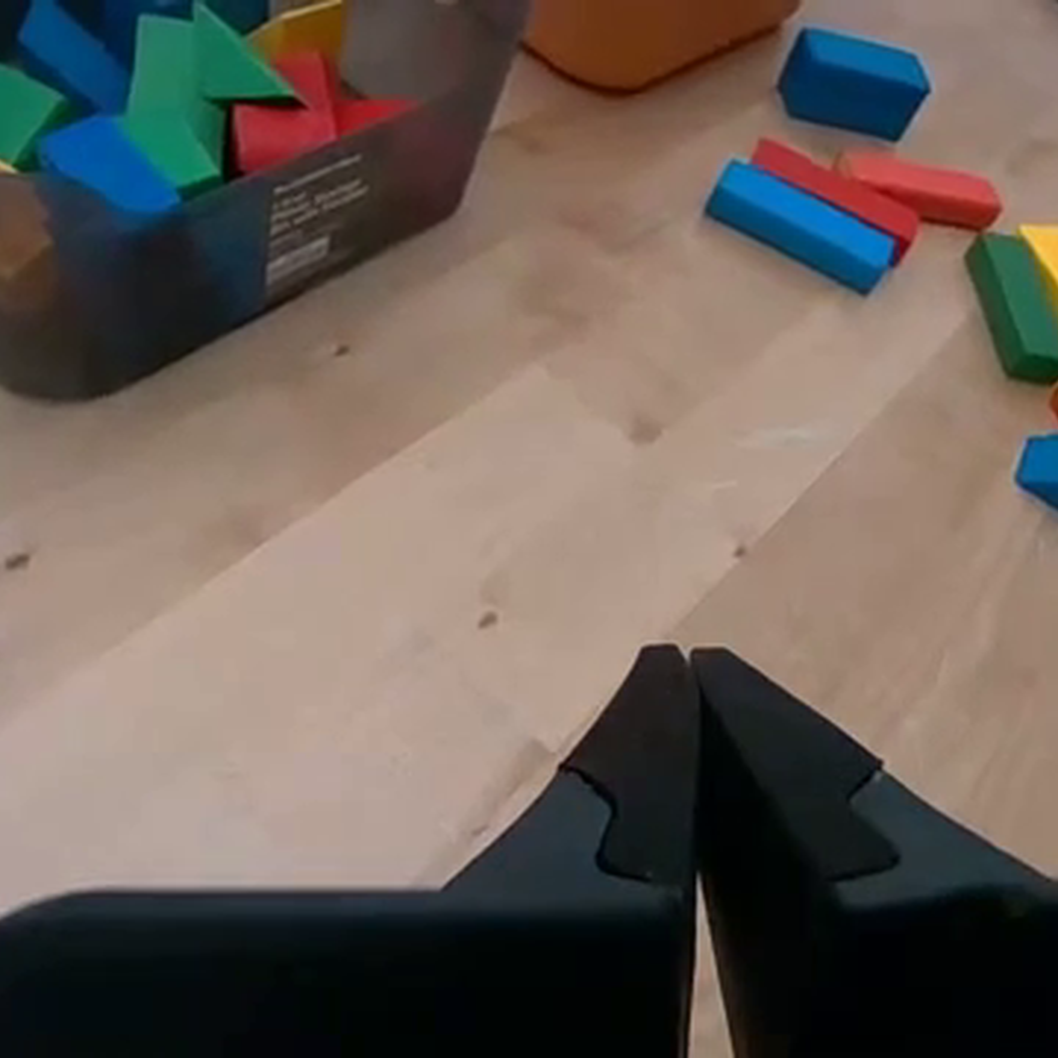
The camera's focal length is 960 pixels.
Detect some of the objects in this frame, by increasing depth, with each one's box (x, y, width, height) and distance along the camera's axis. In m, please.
- blue block: [38, 115, 144, 100], 0.237 m
- green block: [118, 109, 105, 88], 0.284 m
- green block: [194, 3, 106, 100], 0.305 m
- blue block: [18, 0, 111, 115], 0.306 m
- blue block: [705, 162, 191, 132], 0.378 m
- red block: [749, 138, 171, 124], 0.405 m
- red block: [838, 150, 164, 79], 0.421 m
- blue block: [779, 26, 153, 115], 0.437 m

